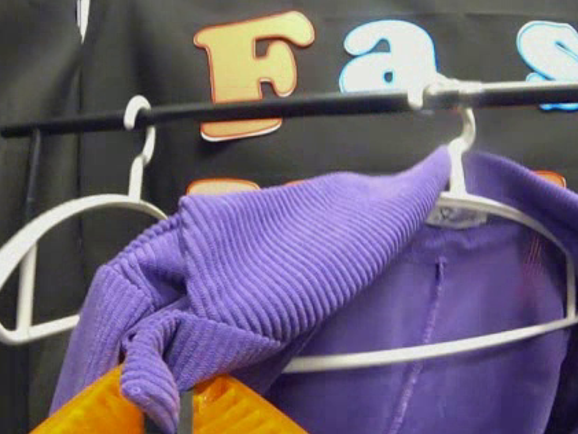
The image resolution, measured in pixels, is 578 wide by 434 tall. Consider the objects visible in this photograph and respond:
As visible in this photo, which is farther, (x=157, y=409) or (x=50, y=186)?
(x=50, y=186)

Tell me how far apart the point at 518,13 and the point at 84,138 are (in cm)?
110.9

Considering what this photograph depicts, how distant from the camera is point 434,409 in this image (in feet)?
0.661

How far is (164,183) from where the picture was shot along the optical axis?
89.4 centimetres

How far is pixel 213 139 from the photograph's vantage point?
2.928 ft

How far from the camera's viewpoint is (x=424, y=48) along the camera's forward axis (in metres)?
0.873

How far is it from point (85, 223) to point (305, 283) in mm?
890

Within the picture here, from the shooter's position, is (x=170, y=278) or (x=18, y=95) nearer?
(x=170, y=278)

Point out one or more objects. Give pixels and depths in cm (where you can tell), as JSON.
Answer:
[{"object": "white hanger", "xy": [488, 337]}, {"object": "black rail", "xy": [391, 98], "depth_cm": 28.1}, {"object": "purple jacket", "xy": [391, 308]}]

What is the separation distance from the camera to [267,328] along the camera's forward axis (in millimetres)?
135

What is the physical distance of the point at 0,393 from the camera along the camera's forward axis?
2.034 ft

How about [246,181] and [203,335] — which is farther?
[246,181]

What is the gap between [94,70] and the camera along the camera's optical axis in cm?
88.5

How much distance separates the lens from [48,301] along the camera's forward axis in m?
0.793

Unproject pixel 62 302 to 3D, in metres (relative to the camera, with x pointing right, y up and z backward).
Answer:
(-0.472, -0.229, -0.845)

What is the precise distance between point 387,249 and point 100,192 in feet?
2.843

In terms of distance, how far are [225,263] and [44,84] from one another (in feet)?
2.712

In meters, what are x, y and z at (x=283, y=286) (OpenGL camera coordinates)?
(-0.001, -0.026, -0.143)
